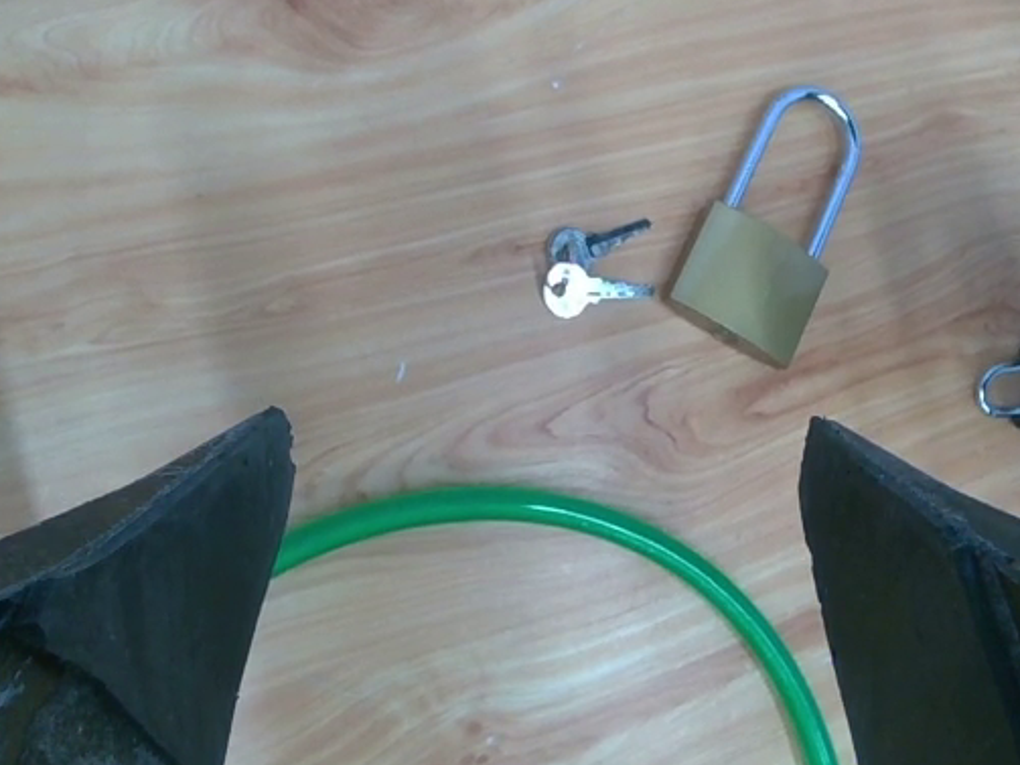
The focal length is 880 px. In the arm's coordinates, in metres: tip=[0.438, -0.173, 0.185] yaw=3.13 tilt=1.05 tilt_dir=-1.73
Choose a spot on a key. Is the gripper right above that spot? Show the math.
Key: at (576, 289)
Going straight down, the gripper lands at: (419, 446)
Gap right in the image ≈ 0.057 m
Gap up in the image ≈ 0.060 m
Image right, in the arm's axes = (cos(yaw), sin(yaw)) = (cos(3.13), sin(3.13)) = (-1.000, 0.012)
Image up, in the arm's axes = (-sin(yaw), cos(yaw)) = (-0.012, -1.000)
Move = gap right · image right + gap up · image up = 0.057 · (-1.000, 0.012) + 0.060 · (-0.012, -1.000) = (-0.058, -0.059) m
Target = tip + move = (0.438, -0.173) + (-0.058, -0.059) = (0.380, -0.232) m
Distance to move = √((-0.058)² + (-0.059)²) = 0.083 m
Lined up (within 0.02 m)? 0.083 ≥ 0.02, so no
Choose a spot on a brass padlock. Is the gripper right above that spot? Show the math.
Brass padlock: at (749, 285)
Going straight down, the gripper lands at: (419, 446)
Gap right in the image ≈ 0.123 m
Gap up in the image ≈ 0.063 m
Image right, in the arm's axes = (cos(yaw), sin(yaw)) = (cos(3.13), sin(3.13)) = (-1.000, 0.012)
Image up, in the arm's axes = (-sin(yaw), cos(yaw)) = (-0.012, -1.000)
Move = gap right · image right + gap up · image up = 0.123 · (-1.000, 0.012) + 0.063 · (-0.012, -1.000) = (-0.124, -0.062) m
Target = tip + move = (0.438, -0.173) + (-0.124, -0.062) = (0.314, -0.235) m
Distance to move = √((-0.124)² + (-0.062)²) = 0.139 m
Lined up (within 0.02 m)? 0.139 ≥ 0.02, so no
